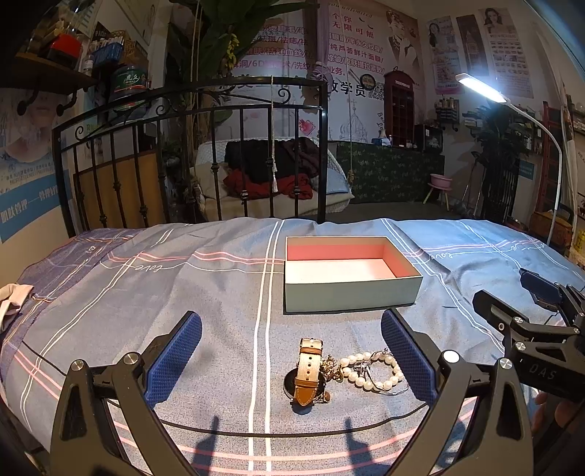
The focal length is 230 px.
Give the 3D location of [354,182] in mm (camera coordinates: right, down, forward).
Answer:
(714, -737, 2447)

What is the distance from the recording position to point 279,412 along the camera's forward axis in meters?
0.155

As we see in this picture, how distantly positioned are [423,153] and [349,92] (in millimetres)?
1300

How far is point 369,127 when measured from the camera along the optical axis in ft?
8.609

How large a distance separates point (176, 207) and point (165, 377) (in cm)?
212.2

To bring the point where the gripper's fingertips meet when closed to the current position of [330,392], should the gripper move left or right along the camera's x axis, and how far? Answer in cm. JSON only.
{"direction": "right", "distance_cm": 3.7}

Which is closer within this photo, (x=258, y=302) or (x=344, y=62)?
(x=258, y=302)

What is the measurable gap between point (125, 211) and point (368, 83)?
314.7 centimetres

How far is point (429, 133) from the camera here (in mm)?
2547

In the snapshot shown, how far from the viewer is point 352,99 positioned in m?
2.411

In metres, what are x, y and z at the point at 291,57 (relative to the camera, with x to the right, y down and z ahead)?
(-0.005, -2.283, 2.005)

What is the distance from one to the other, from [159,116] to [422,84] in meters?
3.781

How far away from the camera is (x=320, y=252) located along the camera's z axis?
0.423m

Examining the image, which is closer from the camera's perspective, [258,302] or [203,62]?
[258,302]

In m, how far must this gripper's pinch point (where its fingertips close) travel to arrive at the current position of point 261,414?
0.114

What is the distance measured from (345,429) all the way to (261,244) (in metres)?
0.391

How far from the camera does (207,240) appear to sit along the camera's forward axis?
486 mm

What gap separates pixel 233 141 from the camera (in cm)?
166.1

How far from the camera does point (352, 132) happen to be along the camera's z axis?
8.544 ft

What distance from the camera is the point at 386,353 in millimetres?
212

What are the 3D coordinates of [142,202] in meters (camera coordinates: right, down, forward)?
(-0.622, -0.185, 0.774)

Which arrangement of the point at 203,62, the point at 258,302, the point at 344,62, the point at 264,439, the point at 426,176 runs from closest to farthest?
the point at 264,439 → the point at 258,302 → the point at 203,62 → the point at 344,62 → the point at 426,176

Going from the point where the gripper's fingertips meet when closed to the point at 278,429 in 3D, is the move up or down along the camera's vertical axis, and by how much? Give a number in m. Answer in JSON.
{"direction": "down", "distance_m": 0.114}

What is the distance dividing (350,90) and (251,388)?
317.5 centimetres

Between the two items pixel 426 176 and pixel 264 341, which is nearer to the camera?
pixel 264 341

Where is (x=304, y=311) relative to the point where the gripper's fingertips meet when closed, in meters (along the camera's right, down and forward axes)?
(0.016, 0.053, 0.165)

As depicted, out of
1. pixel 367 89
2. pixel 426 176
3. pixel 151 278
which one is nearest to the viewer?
pixel 151 278
